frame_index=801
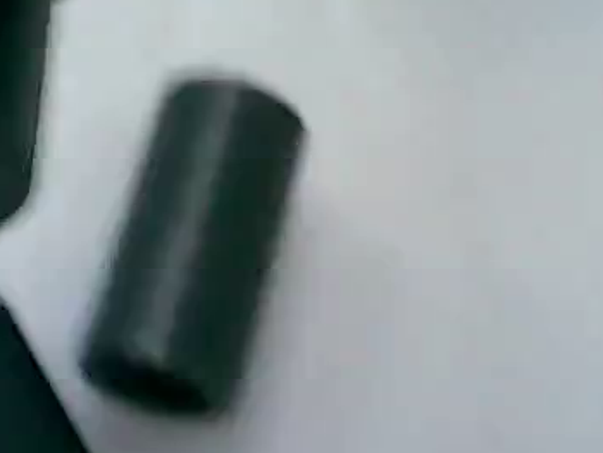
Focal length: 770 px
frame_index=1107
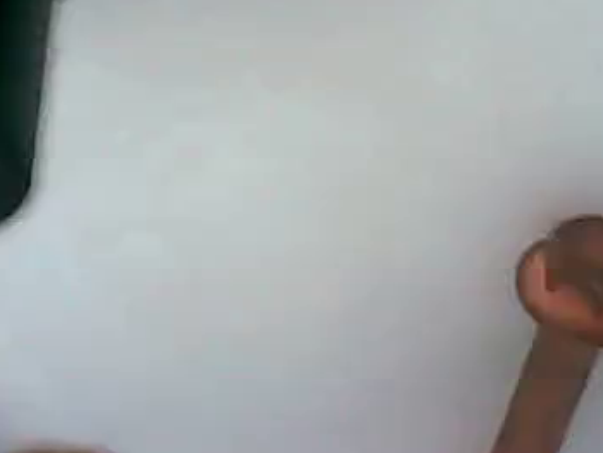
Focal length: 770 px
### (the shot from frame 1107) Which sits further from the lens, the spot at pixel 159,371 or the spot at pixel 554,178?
the spot at pixel 159,371

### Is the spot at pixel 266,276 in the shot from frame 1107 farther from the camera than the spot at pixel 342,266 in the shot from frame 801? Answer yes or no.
yes

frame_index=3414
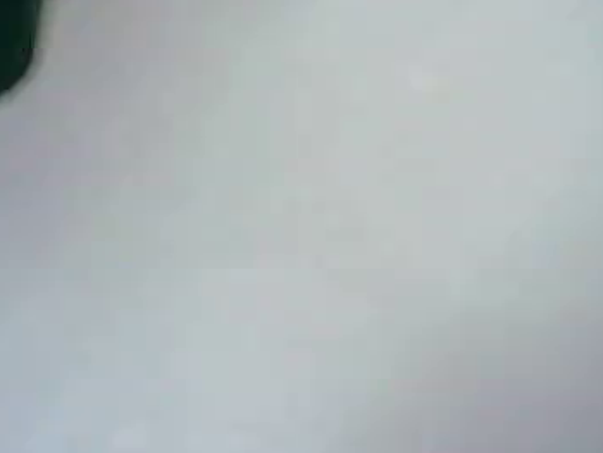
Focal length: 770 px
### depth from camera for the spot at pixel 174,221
13.4 cm

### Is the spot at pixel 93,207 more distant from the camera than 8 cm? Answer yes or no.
yes

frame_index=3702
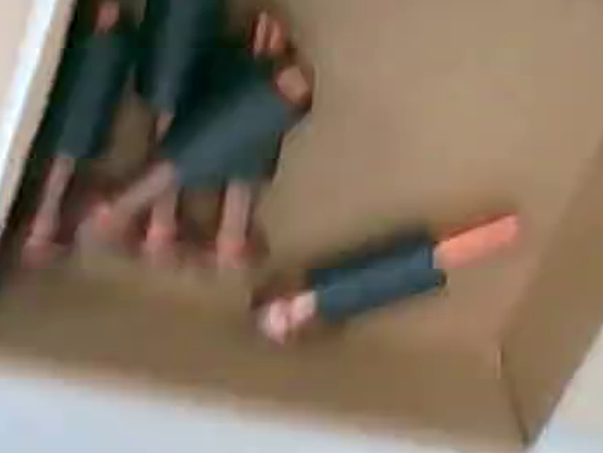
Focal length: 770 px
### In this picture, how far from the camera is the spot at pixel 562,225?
33.9 cm

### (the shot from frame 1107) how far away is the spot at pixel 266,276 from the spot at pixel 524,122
5.0 cm

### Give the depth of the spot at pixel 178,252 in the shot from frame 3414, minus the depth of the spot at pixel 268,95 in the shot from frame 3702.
-12.8 cm

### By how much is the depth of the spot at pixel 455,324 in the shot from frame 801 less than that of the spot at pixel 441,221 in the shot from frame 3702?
22.9 cm

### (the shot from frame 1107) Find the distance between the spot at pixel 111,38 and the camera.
12.1 cm

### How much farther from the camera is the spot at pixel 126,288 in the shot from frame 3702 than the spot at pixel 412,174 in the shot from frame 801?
21.8 cm

